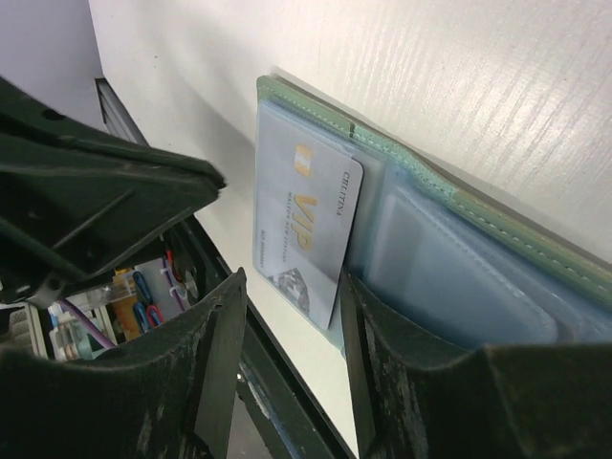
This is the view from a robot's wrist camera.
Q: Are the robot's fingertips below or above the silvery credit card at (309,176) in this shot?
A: below
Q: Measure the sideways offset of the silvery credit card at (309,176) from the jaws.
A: 0.7cm to the right
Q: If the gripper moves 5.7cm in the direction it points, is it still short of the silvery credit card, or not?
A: no
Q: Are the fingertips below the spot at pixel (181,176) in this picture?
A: yes
